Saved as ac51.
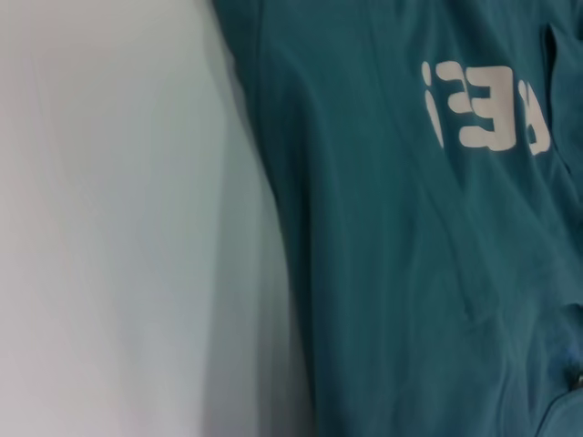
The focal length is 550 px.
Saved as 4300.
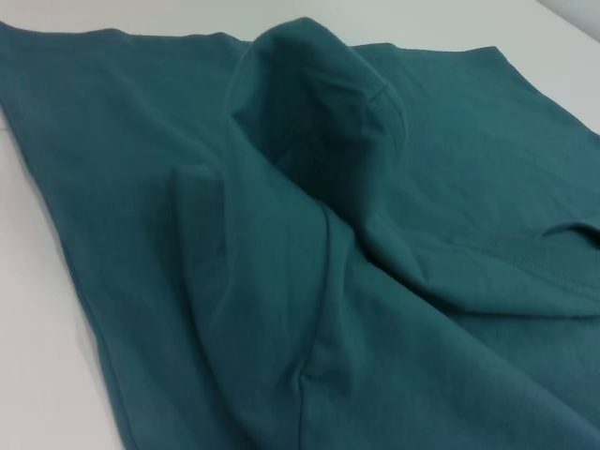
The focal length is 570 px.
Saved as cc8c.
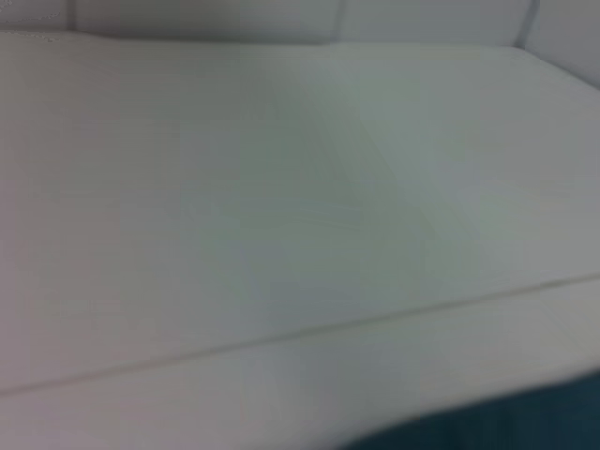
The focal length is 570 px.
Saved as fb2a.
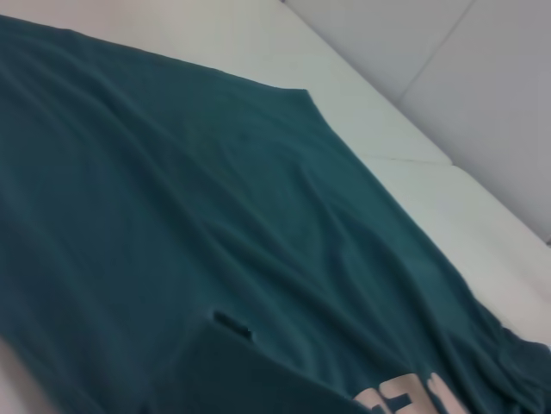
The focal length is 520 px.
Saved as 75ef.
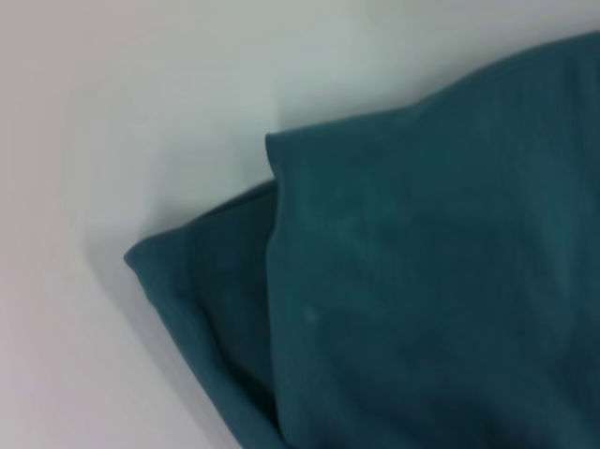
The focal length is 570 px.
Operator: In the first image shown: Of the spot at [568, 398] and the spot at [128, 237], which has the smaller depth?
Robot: spot at [128, 237]
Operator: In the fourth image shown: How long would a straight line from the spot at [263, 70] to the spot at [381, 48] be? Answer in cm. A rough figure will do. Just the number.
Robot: 39
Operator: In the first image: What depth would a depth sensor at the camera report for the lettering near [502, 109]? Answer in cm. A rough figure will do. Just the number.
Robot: 36
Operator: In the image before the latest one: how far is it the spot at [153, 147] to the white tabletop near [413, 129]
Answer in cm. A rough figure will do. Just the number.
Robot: 65
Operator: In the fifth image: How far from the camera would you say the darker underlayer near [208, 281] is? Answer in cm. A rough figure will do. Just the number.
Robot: 20
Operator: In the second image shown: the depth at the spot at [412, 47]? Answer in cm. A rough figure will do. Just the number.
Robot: 61
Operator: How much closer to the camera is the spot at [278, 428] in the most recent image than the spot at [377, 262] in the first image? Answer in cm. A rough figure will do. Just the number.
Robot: 4
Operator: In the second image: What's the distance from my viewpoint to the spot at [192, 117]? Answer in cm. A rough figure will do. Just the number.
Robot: 37
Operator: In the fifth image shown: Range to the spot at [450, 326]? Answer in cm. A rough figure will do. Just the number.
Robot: 19
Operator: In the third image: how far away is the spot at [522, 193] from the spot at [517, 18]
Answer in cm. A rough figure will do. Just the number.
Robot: 58
